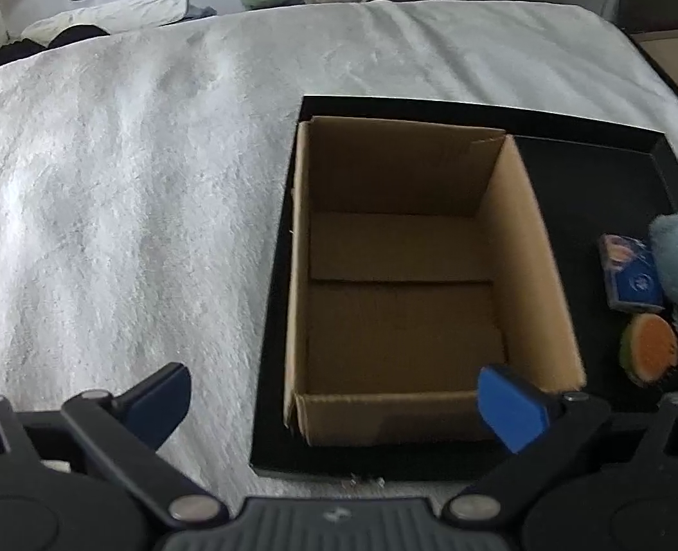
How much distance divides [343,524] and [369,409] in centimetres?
15.7

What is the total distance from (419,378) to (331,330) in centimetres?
6.7

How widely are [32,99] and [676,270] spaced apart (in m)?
0.71

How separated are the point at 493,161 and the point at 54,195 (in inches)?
15.29

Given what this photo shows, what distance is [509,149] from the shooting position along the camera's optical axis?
303 millimetres

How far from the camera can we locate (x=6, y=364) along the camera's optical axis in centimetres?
30.0

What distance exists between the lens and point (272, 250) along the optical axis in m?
0.36

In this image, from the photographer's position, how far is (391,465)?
0.844ft

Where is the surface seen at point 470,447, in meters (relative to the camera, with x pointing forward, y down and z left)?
(0.269, 0.104, -0.079)

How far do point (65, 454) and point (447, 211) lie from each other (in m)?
0.33

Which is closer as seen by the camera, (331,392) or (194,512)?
(194,512)

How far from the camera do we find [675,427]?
77 millimetres

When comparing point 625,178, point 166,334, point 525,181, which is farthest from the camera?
point 625,178

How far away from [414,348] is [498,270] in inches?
3.21

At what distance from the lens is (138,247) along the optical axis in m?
0.36

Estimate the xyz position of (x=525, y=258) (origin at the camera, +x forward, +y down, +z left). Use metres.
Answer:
(0.279, -0.010, -0.115)

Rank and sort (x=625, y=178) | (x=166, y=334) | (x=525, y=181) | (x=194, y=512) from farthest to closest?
(x=625, y=178), (x=166, y=334), (x=525, y=181), (x=194, y=512)

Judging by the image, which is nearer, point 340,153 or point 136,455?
point 136,455

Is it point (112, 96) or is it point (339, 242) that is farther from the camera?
point (112, 96)

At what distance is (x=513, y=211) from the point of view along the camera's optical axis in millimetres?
299

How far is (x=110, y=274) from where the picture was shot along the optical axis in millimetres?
346

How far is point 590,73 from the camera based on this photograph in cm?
50.7

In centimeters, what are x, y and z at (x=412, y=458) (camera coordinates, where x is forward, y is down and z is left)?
(26.1, 10.6, -4.3)
